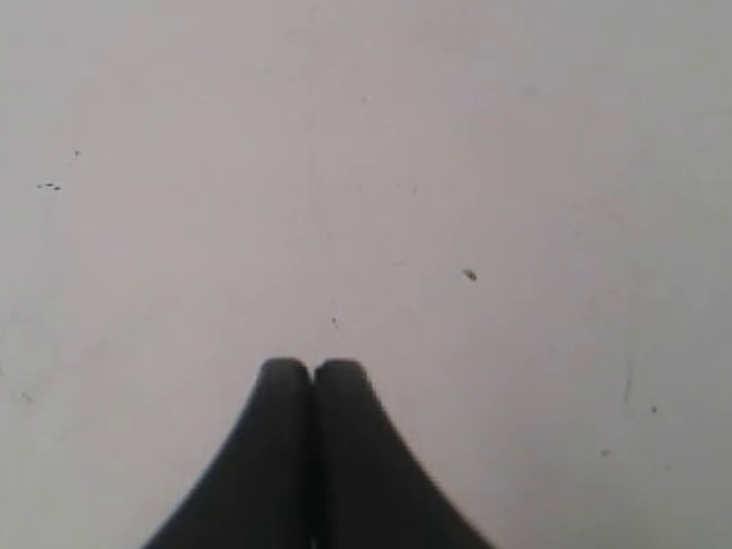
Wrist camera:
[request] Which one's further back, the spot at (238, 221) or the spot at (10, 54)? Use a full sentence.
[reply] Given the spot at (238, 221) and the spot at (10, 54), the farther one from the lens is the spot at (10, 54).
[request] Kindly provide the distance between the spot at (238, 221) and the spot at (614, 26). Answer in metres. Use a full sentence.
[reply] The Euclidean distance from the spot at (238, 221) to the spot at (614, 26) measures 0.158 m.
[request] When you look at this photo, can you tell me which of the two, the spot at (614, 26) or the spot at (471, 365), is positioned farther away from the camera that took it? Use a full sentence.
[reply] As for the spot at (614, 26) and the spot at (471, 365), the farther away is the spot at (614, 26).
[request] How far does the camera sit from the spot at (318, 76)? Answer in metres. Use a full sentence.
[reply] The estimated depth of the spot at (318, 76) from the camera is 0.344 m.
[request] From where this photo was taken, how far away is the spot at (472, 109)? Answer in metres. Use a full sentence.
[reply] The z-distance from the camera to the spot at (472, 109) is 0.323 m.
